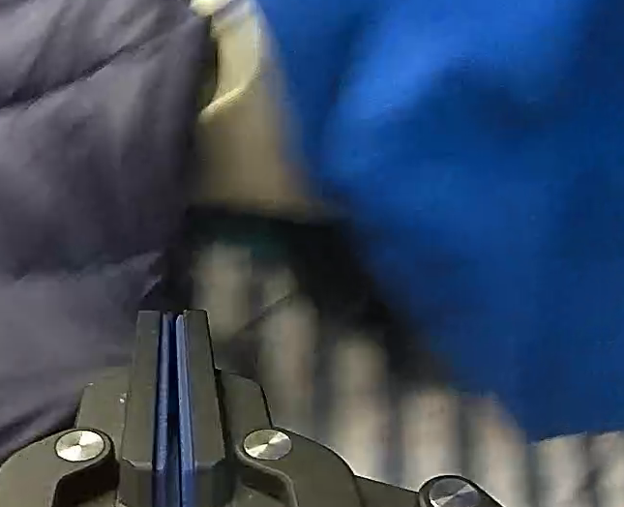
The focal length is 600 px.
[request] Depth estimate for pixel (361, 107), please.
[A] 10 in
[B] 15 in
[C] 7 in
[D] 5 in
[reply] D
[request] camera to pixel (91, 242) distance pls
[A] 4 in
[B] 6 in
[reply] B
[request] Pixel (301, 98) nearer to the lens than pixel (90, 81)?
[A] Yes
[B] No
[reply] A
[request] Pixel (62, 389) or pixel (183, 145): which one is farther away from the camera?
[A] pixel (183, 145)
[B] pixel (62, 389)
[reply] A
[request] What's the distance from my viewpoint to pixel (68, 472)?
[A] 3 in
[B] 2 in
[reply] A
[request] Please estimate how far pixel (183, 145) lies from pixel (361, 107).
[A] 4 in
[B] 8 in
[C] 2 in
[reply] C
